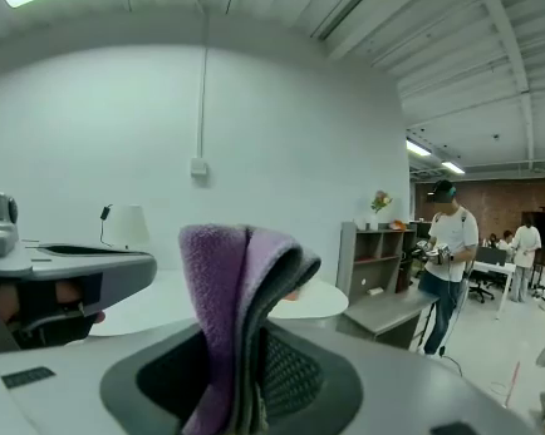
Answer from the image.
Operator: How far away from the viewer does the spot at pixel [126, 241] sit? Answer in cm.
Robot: approximately 64.0 cm
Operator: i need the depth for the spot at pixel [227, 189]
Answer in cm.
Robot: approximately 105.3 cm
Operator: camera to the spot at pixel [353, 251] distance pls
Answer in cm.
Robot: approximately 130.9 cm
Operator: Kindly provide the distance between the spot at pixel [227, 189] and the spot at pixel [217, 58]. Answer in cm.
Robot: approximately 88.4 cm
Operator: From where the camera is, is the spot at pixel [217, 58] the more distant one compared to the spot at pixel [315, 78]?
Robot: no
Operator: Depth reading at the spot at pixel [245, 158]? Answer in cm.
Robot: approximately 108.7 cm
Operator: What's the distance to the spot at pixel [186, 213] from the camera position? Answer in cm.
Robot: approximately 96.1 cm
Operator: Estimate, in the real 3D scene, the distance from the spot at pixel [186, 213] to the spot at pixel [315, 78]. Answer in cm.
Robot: approximately 136.8 cm
